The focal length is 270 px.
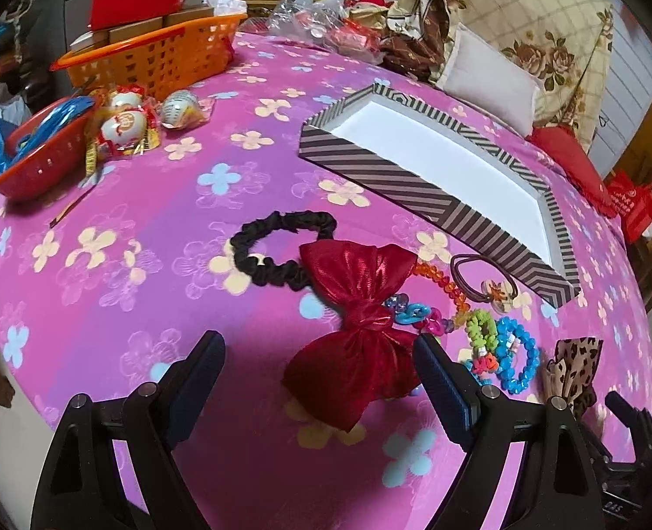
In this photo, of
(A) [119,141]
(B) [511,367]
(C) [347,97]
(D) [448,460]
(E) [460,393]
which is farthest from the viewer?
(C) [347,97]

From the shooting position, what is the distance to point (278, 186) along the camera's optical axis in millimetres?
220

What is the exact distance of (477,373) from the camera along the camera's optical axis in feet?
0.494

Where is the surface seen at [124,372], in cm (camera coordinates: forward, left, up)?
(11.4, 11.6, -6.2)

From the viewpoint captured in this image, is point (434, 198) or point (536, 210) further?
point (536, 210)

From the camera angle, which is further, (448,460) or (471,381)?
(448,460)

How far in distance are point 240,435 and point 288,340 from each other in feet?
0.202

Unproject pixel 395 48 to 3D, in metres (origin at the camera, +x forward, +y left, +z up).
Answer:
(0.657, -0.237, 0.716)

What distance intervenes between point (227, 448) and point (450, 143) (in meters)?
0.438

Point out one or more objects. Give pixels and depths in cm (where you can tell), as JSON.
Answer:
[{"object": "blue bead bracelet", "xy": [517, 357]}, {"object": "red bow", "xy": [357, 331], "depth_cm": 14.0}]

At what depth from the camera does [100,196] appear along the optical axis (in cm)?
17.6

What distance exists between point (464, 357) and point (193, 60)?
0.509 meters

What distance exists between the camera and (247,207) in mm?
200

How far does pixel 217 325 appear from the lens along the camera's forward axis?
14.6 centimetres

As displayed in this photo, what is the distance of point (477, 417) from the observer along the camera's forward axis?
0.062 m

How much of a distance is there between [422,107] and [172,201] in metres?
0.366

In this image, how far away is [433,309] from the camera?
17.1cm

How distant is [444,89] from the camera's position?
2.331 ft
